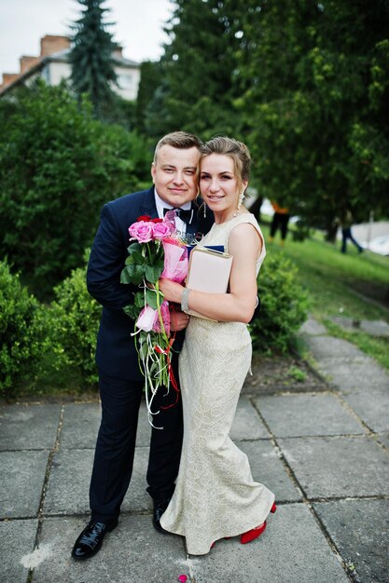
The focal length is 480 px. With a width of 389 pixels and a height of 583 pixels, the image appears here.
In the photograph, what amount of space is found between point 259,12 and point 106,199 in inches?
285

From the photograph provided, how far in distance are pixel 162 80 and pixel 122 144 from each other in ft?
64.9

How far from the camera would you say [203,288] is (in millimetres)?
2332

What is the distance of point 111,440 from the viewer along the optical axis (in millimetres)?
2689

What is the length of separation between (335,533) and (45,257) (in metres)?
5.38

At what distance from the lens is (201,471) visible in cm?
260

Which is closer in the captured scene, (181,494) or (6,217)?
(181,494)

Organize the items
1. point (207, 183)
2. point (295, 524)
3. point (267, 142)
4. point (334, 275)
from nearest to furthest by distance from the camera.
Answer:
point (207, 183) < point (295, 524) < point (267, 142) < point (334, 275)

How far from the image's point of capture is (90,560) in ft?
8.52

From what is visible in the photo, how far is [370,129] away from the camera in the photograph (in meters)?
7.18

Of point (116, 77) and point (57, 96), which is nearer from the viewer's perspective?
point (57, 96)

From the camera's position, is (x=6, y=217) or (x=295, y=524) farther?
(x=6, y=217)

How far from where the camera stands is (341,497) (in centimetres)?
321

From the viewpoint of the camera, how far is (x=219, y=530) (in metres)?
2.71

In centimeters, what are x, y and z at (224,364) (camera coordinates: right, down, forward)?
(16, 38, 250)

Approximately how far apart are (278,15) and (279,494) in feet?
30.0

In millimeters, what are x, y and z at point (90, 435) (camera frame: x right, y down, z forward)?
(-828, 1152, 3820)

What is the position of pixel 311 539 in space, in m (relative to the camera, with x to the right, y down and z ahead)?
(0.68, 1.46, 2.81)

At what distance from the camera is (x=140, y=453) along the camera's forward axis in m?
3.63

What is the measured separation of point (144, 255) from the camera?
2293 mm

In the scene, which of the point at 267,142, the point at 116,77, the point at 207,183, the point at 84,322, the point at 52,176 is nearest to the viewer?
the point at 207,183

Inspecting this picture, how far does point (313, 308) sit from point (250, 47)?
1011 cm

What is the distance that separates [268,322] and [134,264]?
3221 millimetres
